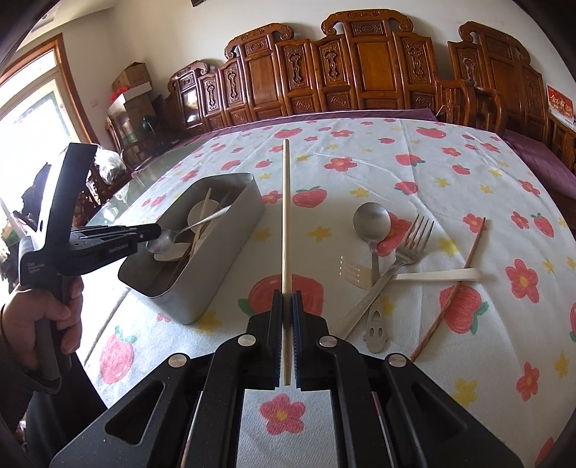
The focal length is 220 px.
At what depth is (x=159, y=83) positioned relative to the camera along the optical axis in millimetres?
1421

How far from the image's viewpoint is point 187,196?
1.041 feet

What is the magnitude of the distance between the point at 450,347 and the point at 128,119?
7.413 feet

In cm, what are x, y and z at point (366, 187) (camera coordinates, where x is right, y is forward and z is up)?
(11.3, 29.6, 7.9)

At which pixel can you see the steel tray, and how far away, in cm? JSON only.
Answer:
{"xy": [230, 230], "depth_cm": 24.3}

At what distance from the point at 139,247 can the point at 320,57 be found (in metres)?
1.323

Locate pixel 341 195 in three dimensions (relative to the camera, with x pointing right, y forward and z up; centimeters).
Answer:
(7.5, 29.5, 6.5)

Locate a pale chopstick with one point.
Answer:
(285, 216)

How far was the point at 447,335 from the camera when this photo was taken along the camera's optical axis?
0.439 ft

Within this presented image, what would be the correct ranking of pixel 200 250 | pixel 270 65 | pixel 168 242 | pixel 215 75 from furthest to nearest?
pixel 215 75 → pixel 270 65 → pixel 168 242 → pixel 200 250

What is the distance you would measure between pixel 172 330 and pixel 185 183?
0.394 m

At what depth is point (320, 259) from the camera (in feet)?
0.744

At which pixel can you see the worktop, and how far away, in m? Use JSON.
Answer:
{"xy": [450, 173], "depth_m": 0.276}

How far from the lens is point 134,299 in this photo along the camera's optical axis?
0.826 feet

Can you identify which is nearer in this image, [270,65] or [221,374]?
[221,374]

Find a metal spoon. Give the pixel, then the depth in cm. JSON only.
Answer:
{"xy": [162, 242], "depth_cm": 25.0}

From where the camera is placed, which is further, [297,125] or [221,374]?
[297,125]

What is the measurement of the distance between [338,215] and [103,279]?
1.395ft

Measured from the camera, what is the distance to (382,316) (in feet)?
0.540

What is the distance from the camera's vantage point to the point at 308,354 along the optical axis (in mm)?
76

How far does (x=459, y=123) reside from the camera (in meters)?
0.537
